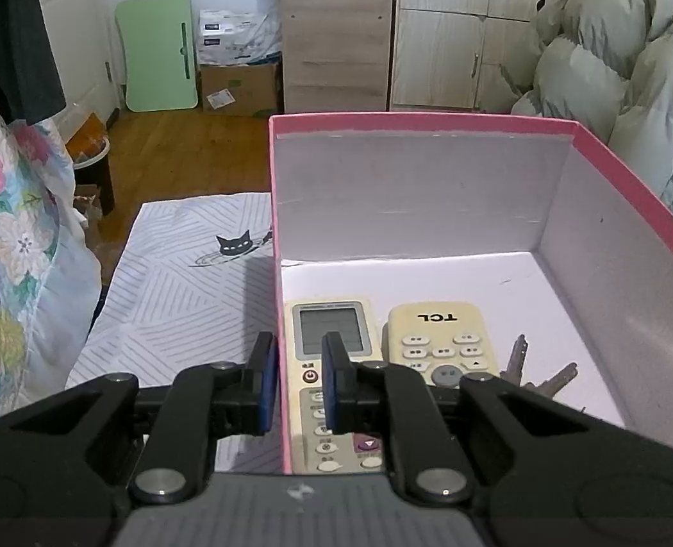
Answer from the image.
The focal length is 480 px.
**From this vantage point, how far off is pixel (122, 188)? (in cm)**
about 168.8 cm

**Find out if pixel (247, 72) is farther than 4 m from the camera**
no

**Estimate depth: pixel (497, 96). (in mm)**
about 1323 mm

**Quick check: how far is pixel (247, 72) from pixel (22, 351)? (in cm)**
about 159.2 cm

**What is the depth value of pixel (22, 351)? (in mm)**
about 822 mm

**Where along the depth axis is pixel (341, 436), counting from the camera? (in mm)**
about 217 mm

